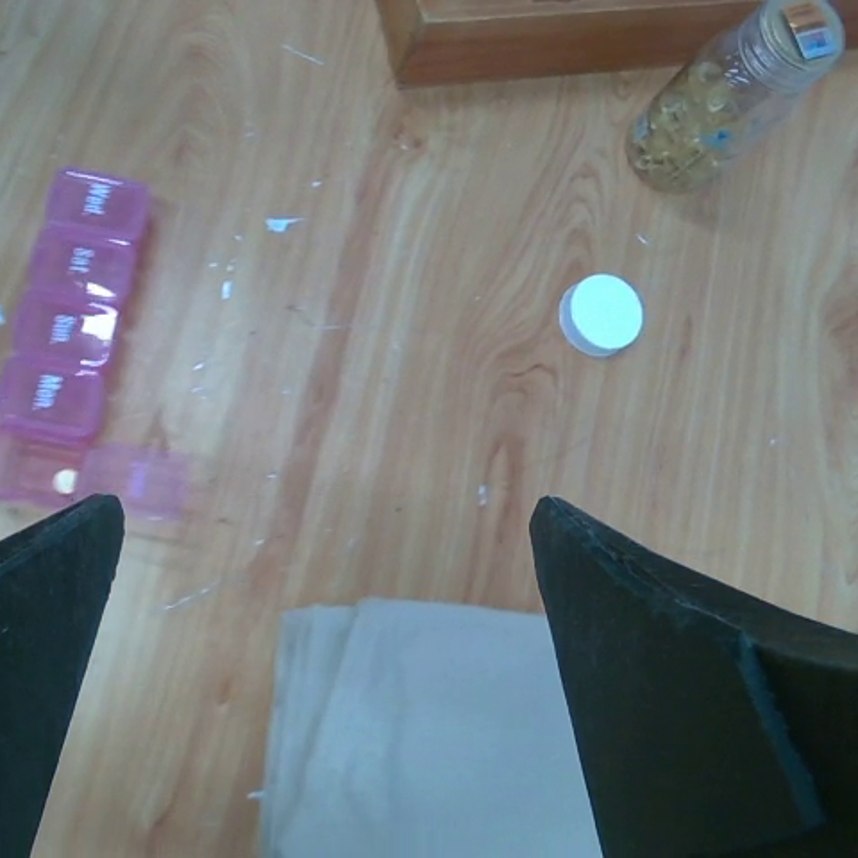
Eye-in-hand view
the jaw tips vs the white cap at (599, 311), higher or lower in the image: lower
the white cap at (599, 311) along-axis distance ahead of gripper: 18.2 cm
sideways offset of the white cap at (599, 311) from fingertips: right: 12.7 cm
